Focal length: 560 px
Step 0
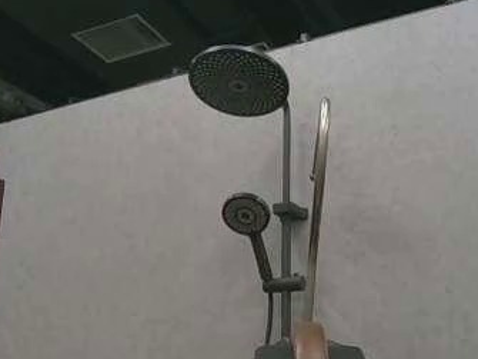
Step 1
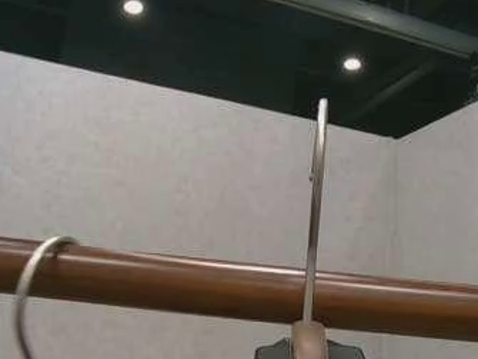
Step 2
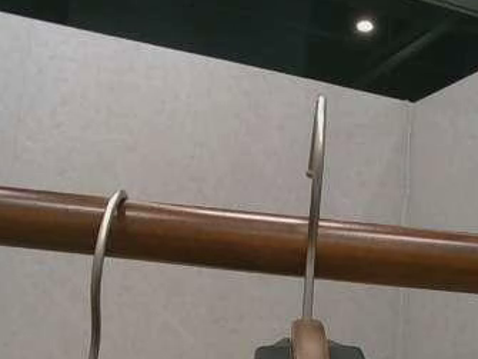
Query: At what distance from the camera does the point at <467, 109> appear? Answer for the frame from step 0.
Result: 4.5 feet
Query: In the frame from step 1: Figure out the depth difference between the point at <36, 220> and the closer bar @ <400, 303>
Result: 5.9 feet
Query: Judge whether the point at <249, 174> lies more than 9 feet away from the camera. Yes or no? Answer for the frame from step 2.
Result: No
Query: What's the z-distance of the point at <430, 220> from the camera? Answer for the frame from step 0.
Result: 4.3 feet
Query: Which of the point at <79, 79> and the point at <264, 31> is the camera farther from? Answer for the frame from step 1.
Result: The point at <264, 31>
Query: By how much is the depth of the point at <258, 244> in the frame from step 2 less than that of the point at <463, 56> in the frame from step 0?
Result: 4.0 feet
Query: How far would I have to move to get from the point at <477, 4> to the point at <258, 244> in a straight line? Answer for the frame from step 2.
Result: 15.1 feet
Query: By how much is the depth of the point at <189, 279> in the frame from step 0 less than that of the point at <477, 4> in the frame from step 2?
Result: 8.6 feet
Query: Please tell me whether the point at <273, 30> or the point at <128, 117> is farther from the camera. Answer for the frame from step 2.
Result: The point at <273, 30>
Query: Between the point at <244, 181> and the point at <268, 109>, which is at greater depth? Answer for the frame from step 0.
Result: The point at <244, 181>
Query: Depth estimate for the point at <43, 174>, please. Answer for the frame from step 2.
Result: 6.5 feet
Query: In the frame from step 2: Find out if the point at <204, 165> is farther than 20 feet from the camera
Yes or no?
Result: No
